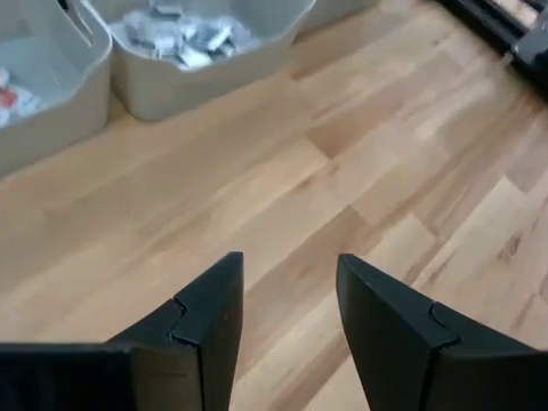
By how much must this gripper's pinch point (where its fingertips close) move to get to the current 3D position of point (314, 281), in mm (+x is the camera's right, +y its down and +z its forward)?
(28, 42, 195)

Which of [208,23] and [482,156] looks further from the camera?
[482,156]

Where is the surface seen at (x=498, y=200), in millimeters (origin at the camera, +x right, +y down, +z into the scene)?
(246, -6, 416)

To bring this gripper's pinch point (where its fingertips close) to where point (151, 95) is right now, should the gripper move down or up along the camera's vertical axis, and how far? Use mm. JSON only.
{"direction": "up", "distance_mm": 109}

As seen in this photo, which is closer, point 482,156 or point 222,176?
point 222,176

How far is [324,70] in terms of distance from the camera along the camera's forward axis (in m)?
0.427

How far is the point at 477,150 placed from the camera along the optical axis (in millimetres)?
445

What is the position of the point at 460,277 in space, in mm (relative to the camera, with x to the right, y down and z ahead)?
(174, 68, 352)

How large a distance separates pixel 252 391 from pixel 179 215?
141 millimetres

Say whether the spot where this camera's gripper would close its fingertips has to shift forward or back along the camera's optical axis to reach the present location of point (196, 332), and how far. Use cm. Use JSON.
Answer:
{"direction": "back", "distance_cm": 4.9}

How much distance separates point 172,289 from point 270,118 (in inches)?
7.61

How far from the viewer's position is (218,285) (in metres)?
0.080

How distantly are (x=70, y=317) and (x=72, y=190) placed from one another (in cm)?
9.7

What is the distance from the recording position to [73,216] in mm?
269

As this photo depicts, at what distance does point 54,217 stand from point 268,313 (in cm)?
17.5

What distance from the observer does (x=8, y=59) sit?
1.004ft

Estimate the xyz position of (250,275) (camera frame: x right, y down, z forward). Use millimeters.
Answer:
(-19, 55, 290)

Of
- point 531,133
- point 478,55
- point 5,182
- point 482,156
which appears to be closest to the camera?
point 5,182

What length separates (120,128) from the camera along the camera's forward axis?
0.314 metres

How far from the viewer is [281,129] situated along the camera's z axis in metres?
0.368

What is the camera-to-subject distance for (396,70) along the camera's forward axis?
18.42 inches

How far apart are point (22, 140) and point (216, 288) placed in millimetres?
244

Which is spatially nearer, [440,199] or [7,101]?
[7,101]

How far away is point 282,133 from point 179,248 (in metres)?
0.156

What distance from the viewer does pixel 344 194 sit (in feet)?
1.163

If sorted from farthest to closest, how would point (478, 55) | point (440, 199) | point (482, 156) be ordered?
point (478, 55), point (482, 156), point (440, 199)

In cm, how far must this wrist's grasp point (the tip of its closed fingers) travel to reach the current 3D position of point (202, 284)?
3.6
